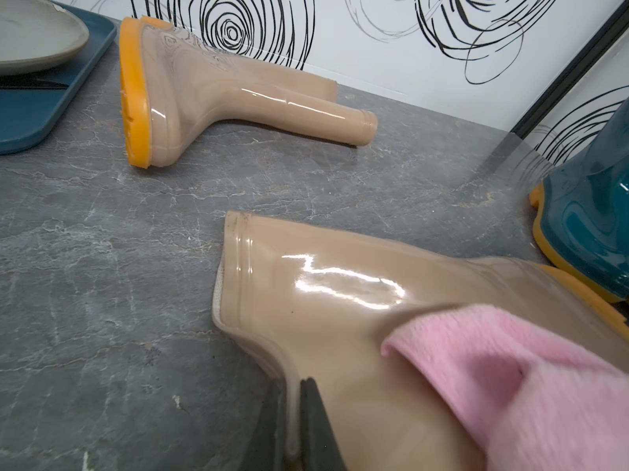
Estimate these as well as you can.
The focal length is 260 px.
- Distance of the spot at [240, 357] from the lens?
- ~151 millimeters
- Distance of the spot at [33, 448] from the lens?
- ~99 millimeters
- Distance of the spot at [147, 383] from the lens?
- ~127 millimeters
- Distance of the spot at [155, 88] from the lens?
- ~172 millimeters
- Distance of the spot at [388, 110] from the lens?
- ~532 millimeters
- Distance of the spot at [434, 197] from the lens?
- ~360 millimeters
